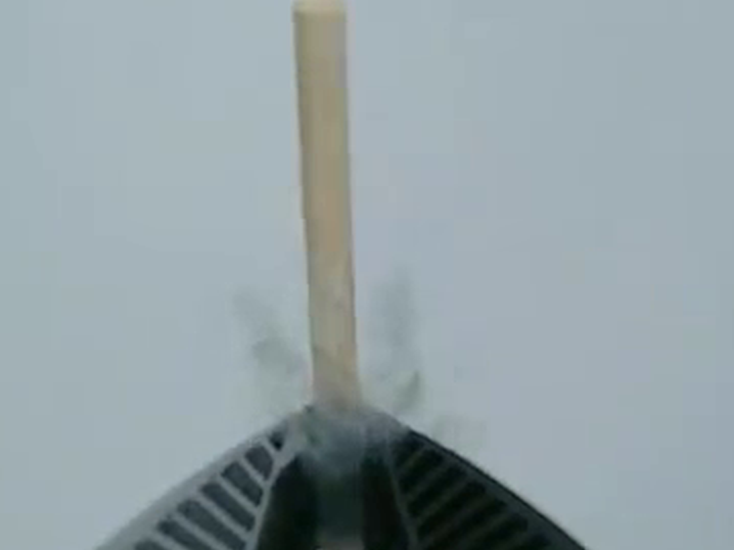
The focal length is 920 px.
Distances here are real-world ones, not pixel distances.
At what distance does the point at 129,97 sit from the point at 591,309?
0.179 meters

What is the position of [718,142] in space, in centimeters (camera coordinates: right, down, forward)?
(12.6, -4.7, 32.4)

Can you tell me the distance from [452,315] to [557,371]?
0.047 meters

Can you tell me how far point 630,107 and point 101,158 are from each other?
181mm

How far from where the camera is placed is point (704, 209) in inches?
13.08

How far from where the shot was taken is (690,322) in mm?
346

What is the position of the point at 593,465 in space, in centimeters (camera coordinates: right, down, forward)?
(9.1, 7.6, 36.3)

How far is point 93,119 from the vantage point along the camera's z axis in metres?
0.307

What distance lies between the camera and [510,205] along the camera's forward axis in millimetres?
326

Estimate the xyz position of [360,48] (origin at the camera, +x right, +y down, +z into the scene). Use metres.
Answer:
(-0.002, -0.075, 0.307)

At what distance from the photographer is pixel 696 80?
0.317 meters

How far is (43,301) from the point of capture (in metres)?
0.325

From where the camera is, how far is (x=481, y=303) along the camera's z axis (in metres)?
0.338

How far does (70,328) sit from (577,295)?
18.2 cm

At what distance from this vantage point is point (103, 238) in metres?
0.319

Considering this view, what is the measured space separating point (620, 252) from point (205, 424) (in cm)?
16.5

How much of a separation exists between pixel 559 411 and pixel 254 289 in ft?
0.416

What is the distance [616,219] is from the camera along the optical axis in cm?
33.1
